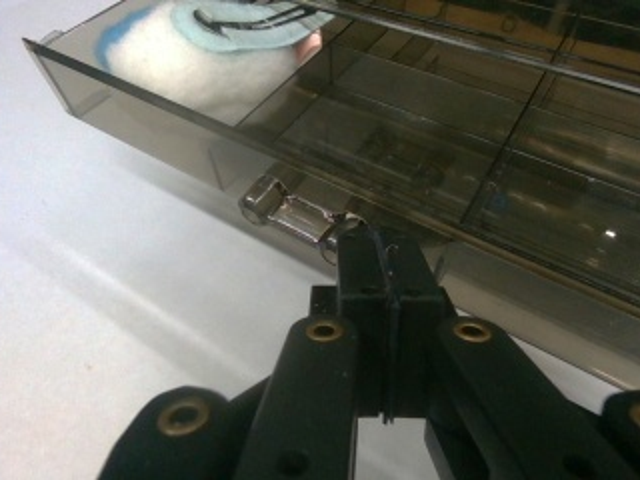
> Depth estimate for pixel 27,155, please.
Around 26 cm
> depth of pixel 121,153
Around 26 cm
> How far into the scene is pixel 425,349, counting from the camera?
Around 8 cm
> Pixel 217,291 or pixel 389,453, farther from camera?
Pixel 217,291
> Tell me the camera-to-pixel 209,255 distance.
Around 21 cm
